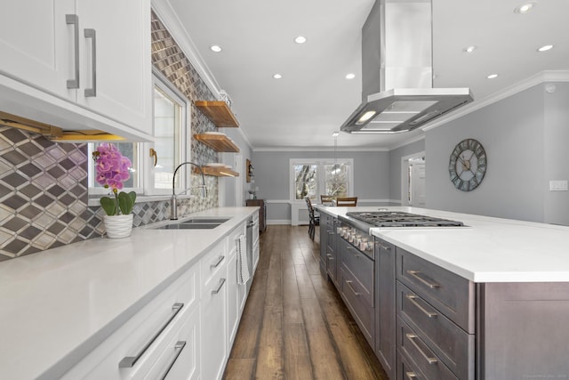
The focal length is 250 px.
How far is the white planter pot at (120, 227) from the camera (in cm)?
128.8
